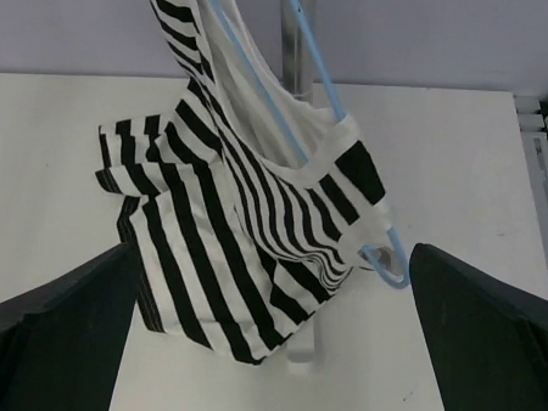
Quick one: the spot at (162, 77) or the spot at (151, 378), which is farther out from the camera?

The spot at (162, 77)

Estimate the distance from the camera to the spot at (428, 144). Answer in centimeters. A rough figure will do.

63 cm

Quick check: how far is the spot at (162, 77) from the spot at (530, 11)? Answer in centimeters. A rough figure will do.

48 cm

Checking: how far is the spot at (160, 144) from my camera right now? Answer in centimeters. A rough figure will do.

60 cm

